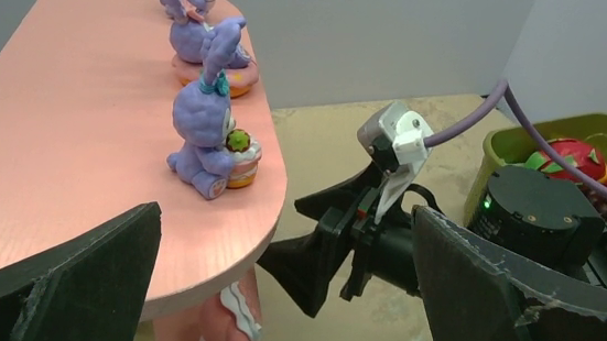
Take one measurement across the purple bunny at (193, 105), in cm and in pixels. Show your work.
Real size ≈ 2.7 cm
Edges: (174, 104), (230, 108)
Size in pixels = sqrt((230 - 174)^2 + (108 - 104)^2) = 56 px
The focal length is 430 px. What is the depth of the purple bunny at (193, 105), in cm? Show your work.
Depth = focal length * real size / size in pixels = 430 * 2.7 / 56 = 20.7 cm
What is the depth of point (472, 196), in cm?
70.9
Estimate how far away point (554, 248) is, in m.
0.252
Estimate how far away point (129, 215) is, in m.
0.129
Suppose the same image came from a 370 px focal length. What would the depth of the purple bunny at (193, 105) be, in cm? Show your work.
Depth = focal length * real size / size in pixels = 370 * 2.7 / 56 = 17.8 cm
